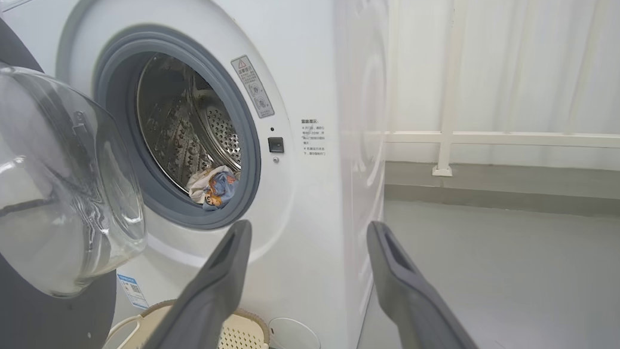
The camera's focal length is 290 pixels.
| camera depth of the spot at pixel (389,205) (centimetres) | 125 |
| the spot at pixel (444,77) camera distance (centimetres) | 127 |
| measured distance the spot at pixel (364,2) to the spot at pixel (482,312) (centimetres) | 71 |
| camera-to-spot at pixel (482,312) distance (centimetres) | 69 |
| the spot at pixel (364,2) distance from lens (centimetres) | 44 |
| sensor-to-spot at pixel (221,3) distance (centimetres) | 36 |
| range to the spot at pixel (540,24) (centimetres) | 111 |
| the spot at pixel (160,129) z-depth (centimetres) | 79 |
